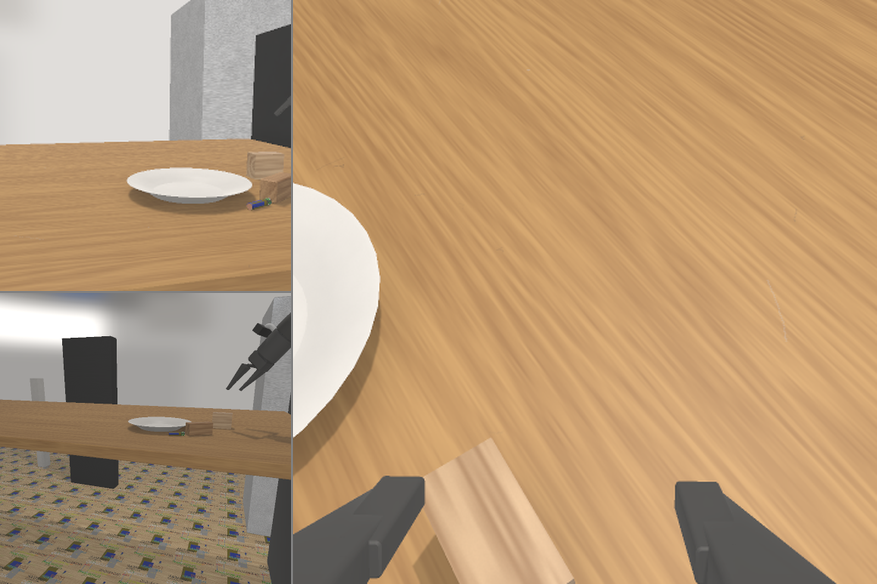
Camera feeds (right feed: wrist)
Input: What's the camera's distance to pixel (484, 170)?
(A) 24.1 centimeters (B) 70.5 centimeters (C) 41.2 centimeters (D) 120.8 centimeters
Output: (C)
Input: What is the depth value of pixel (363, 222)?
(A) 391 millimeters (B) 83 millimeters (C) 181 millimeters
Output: (A)
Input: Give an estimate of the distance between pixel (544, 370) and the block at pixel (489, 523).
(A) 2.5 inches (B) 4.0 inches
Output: (B)
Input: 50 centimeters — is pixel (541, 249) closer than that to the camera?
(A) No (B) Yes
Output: (B)
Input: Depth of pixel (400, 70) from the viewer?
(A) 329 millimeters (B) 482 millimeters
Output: (B)
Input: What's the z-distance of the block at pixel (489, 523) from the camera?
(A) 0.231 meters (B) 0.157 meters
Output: (A)
